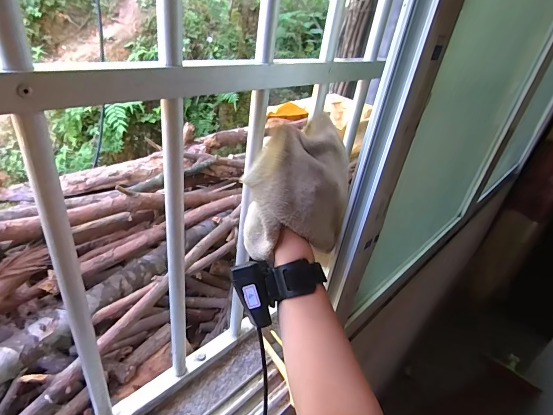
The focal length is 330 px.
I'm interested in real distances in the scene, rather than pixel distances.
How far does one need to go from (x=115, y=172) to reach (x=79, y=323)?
33.13 inches

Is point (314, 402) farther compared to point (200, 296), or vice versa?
point (200, 296)

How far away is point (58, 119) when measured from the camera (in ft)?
7.50

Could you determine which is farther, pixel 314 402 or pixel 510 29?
pixel 510 29

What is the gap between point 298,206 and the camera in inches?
13.96

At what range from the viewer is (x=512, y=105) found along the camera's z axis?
726mm

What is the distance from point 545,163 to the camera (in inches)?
50.50

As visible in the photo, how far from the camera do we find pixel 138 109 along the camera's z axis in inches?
102.72

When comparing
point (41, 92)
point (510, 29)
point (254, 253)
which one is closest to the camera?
point (41, 92)

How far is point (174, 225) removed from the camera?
35.7 centimetres

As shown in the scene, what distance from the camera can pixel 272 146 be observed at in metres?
0.36

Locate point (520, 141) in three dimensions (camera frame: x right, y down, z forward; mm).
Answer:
(807, -217, 1105)

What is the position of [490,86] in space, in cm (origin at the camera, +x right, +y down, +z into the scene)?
(48.4, -27.4, 75.6)

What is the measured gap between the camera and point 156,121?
8.979 ft

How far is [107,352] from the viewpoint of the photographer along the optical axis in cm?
90.3

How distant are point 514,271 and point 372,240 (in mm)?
1330

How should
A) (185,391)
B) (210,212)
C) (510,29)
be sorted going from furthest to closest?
(210,212) > (510,29) > (185,391)

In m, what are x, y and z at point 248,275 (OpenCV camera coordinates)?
(-0.030, 0.073, 0.360)

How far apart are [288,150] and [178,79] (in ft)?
0.41

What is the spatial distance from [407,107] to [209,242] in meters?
0.64

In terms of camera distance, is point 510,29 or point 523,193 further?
point 523,193

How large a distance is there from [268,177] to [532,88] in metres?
0.71

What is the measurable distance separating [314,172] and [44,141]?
23.4cm
